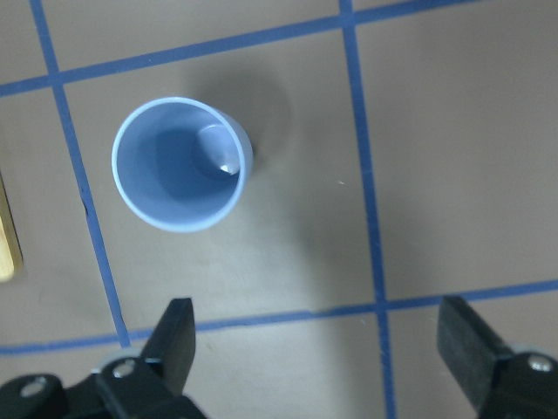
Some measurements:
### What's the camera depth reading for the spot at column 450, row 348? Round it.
13 cm

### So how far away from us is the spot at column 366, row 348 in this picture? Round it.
37 cm

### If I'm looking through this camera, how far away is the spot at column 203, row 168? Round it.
34 cm

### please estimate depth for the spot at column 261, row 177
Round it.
34 cm

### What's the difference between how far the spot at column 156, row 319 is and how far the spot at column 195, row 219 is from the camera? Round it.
12 cm

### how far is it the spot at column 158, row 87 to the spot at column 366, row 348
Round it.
29 cm

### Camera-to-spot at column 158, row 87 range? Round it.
33 cm

